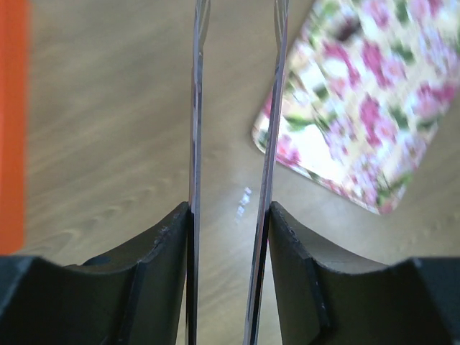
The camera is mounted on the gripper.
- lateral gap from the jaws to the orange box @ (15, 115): Left 9.8 in
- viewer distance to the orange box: 12.7 in
